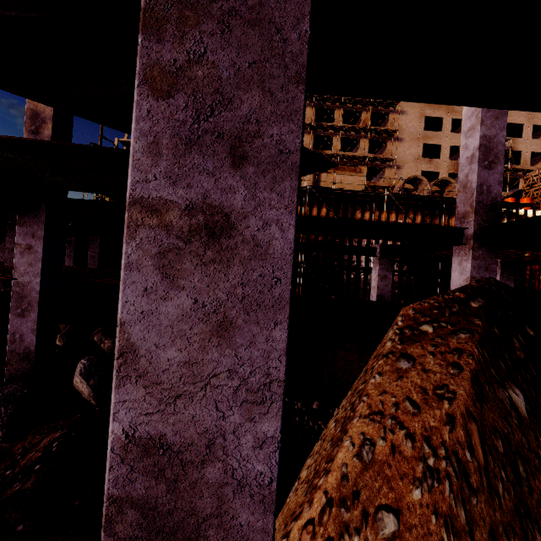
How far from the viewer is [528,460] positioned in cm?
210

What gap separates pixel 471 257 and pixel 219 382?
690 cm

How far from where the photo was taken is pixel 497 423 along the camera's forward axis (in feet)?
7.00

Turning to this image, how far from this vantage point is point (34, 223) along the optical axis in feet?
19.4

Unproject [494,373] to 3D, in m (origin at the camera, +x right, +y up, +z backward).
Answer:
(1.98, -0.91, -2.39)

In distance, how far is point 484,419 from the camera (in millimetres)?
2121

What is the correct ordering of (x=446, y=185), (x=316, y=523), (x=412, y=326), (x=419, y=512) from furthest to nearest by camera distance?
1. (x=446, y=185)
2. (x=412, y=326)
3. (x=316, y=523)
4. (x=419, y=512)

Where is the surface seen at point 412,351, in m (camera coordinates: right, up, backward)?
(1.39, -0.79, -2.65)

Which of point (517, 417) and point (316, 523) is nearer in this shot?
point (316, 523)

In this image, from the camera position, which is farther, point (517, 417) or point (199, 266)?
point (517, 417)

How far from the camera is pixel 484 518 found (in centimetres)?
185

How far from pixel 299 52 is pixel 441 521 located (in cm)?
281

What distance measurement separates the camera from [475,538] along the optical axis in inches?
71.1

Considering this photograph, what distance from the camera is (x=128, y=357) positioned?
37.4 inches

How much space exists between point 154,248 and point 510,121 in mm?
57023

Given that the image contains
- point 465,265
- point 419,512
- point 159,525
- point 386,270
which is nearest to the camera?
point 159,525

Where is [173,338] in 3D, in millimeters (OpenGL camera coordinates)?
(-341, -239, -952)

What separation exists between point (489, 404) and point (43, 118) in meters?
8.87

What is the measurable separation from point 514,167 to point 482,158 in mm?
46016

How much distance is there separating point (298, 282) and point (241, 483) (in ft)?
47.4

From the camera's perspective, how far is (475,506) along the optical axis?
1.87 m

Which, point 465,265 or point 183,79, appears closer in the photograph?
point 183,79

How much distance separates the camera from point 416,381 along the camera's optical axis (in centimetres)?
240
